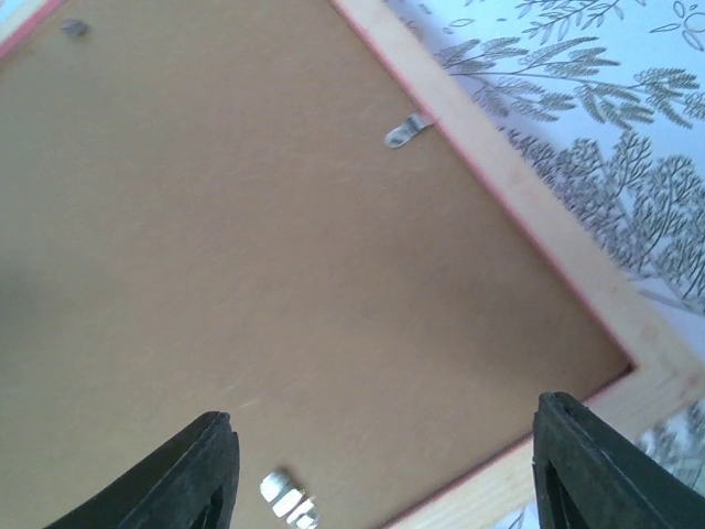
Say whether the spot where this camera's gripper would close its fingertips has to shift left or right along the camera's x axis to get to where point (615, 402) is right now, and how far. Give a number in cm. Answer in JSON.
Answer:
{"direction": "right", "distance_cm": 7.5}

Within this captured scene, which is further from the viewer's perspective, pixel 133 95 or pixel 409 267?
pixel 133 95

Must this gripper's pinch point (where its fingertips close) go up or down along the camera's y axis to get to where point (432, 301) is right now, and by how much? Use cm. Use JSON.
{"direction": "up", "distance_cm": 2.2}

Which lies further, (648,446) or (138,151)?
(138,151)

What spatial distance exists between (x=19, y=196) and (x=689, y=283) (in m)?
0.31

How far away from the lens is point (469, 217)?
169mm

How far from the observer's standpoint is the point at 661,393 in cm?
13.3

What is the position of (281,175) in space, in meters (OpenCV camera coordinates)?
(-0.030, -0.038, 0.201)

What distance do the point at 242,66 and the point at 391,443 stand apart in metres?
0.18

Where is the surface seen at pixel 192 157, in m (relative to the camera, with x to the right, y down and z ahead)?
(-0.074, -0.050, 0.220)

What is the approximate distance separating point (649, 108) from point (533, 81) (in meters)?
0.04

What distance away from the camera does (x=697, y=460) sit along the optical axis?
5.59 inches

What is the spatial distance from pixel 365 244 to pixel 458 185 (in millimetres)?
41

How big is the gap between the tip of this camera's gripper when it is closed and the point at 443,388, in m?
0.07

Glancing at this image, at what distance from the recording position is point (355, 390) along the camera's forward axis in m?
0.17

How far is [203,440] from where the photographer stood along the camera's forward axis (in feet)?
0.26

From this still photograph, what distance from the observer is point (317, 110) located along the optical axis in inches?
7.91

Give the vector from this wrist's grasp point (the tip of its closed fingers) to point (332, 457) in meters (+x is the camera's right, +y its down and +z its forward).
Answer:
(-0.010, 0.035, 0.074)

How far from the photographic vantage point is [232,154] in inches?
8.35

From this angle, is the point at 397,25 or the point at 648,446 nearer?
the point at 648,446

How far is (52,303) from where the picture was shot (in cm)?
22.9

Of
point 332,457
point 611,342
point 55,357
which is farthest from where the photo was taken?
point 55,357

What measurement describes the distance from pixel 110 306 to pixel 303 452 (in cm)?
11.4

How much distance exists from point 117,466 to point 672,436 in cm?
20.5

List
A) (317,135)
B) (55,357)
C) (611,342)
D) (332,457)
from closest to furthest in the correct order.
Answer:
1. (611,342)
2. (332,457)
3. (317,135)
4. (55,357)

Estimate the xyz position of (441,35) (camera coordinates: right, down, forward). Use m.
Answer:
(0.037, -0.096, 0.199)

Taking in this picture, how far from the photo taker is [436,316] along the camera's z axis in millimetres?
167
